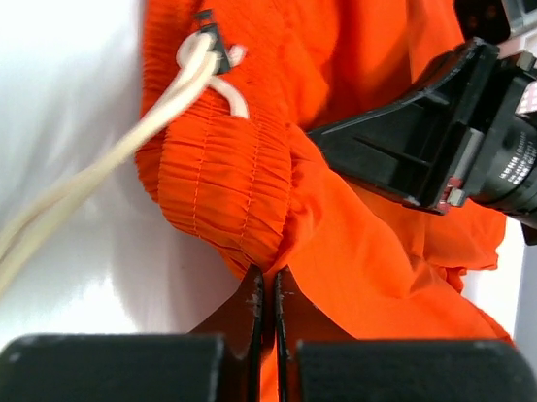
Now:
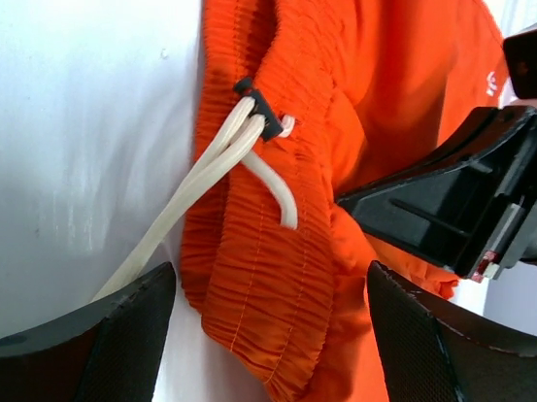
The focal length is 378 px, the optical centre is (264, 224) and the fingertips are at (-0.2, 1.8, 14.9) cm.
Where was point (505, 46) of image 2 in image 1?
[456, 4]
